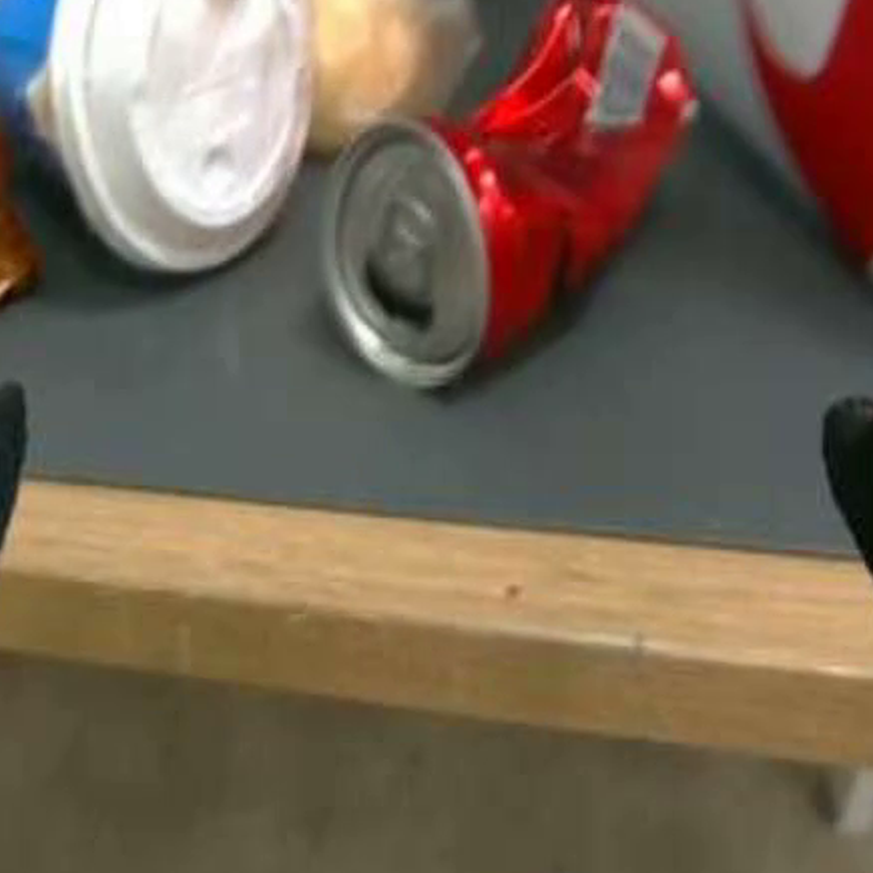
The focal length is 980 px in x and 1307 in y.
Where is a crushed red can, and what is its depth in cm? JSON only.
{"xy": [506, 183], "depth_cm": 24.2}
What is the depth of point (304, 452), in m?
0.25
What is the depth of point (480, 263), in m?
0.24
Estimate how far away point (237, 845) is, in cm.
107.1
